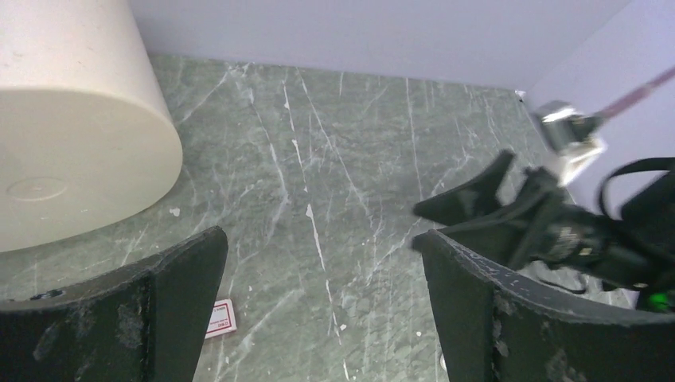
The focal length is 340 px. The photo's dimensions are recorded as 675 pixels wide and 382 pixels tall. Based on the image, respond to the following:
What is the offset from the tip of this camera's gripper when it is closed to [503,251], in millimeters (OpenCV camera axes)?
(144, 31, 134)

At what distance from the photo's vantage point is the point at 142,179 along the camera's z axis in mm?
332

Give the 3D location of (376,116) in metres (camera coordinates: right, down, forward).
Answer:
(0.074, -0.143, 0.641)

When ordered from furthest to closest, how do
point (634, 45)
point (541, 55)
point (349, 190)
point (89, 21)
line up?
1. point (541, 55)
2. point (634, 45)
3. point (349, 190)
4. point (89, 21)

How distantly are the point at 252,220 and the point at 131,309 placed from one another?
15.43 inches

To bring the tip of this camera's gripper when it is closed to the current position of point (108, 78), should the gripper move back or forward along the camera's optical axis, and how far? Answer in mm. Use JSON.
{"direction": "forward", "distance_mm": 84}

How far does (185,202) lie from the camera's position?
0.445 metres

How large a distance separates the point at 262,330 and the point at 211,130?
29.0cm

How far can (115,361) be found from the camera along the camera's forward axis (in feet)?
0.244

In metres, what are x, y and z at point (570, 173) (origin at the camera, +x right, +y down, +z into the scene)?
(0.195, -0.017, 0.284)

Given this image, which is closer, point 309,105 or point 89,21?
point 89,21

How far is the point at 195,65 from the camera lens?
21.60 inches

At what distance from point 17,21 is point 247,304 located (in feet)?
1.080

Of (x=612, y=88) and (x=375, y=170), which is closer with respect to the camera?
(x=375, y=170)

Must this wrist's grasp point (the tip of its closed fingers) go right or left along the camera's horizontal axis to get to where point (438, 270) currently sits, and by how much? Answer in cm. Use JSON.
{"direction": "right", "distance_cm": 4.3}

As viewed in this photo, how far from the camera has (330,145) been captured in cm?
57.3

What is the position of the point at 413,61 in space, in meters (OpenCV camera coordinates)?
(0.155, -0.265, 0.691)

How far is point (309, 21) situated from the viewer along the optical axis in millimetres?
550

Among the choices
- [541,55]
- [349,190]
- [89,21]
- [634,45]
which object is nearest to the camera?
[89,21]

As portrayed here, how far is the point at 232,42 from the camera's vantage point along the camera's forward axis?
55.0 centimetres

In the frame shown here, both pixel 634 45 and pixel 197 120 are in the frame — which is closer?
pixel 197 120

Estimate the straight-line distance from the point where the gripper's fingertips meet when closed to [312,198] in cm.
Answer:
36.6

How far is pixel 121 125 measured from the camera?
254 mm

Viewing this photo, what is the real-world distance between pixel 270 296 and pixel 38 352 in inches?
15.32

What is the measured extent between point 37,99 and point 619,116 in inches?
36.32

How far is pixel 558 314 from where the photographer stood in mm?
61

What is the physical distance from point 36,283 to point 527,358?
17.91 inches
